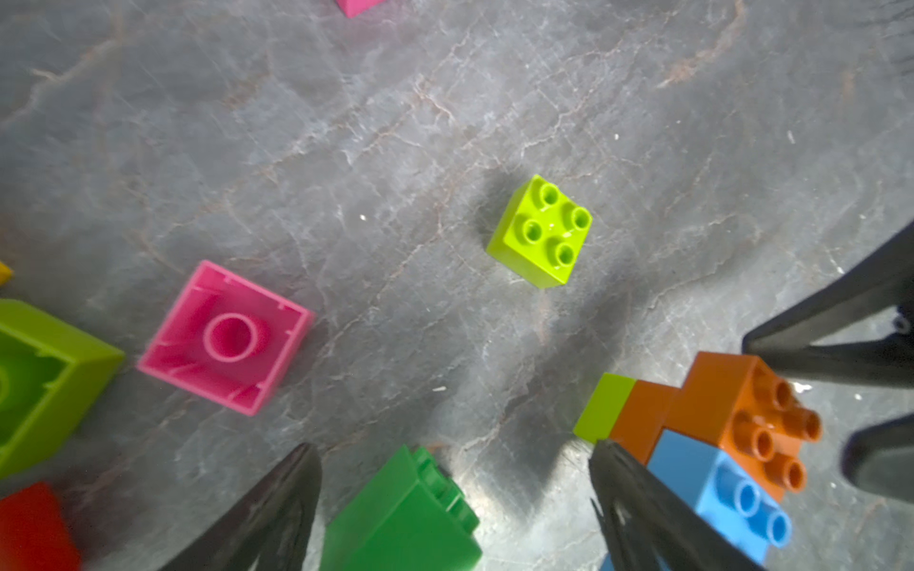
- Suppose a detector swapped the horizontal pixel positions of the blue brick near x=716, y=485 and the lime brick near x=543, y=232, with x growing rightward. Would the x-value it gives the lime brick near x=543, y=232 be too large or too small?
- too large
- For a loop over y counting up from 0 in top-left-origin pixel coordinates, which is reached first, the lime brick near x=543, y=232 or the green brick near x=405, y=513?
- the lime brick
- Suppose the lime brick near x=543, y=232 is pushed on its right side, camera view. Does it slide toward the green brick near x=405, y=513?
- yes
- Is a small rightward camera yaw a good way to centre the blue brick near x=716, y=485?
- yes
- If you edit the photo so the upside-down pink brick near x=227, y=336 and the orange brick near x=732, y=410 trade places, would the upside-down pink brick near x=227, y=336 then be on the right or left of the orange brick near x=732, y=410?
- right
